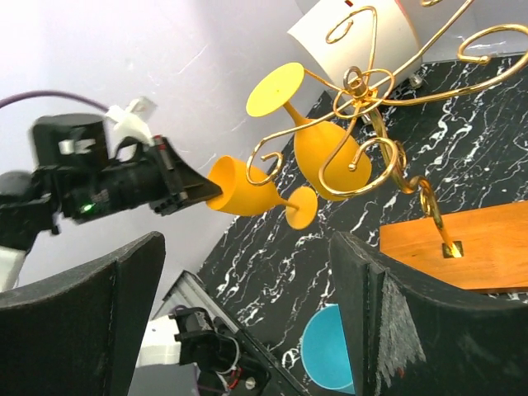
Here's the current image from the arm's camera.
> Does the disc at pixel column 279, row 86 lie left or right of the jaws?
Going by the photo, right.
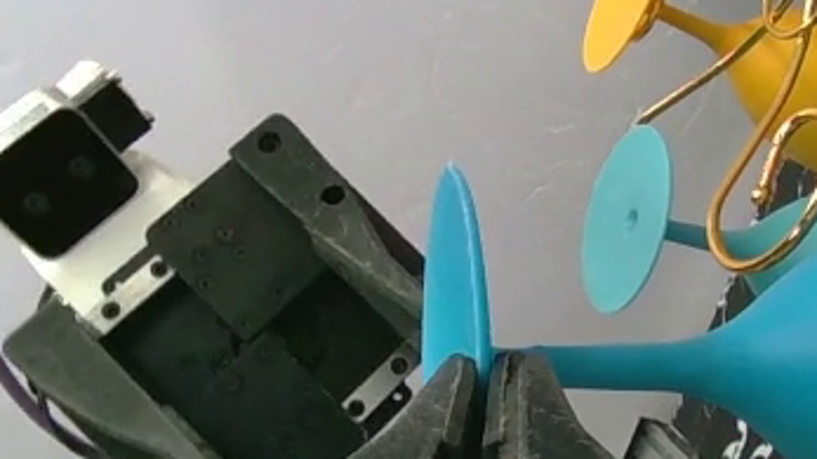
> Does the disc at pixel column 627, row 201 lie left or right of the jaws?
Going by the photo, right.
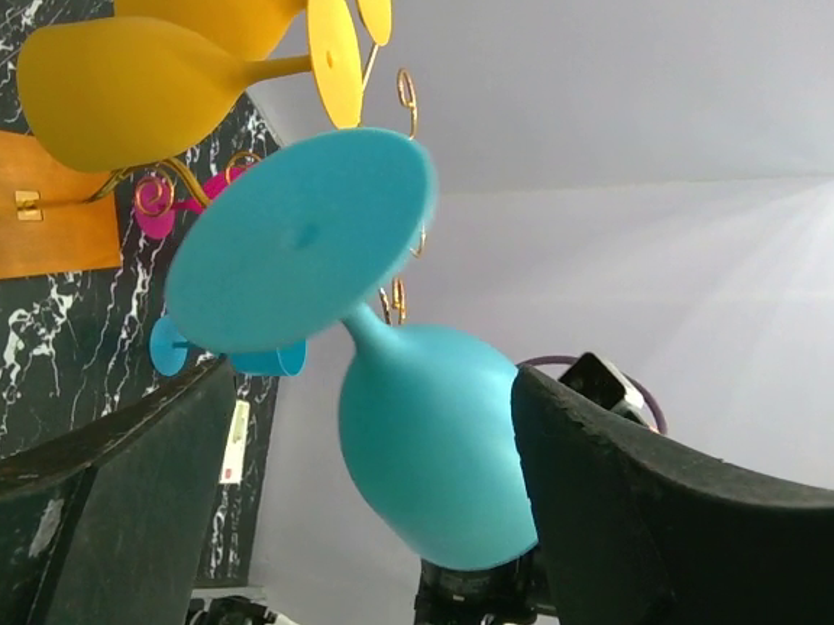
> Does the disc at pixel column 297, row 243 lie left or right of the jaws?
Going by the photo, left.
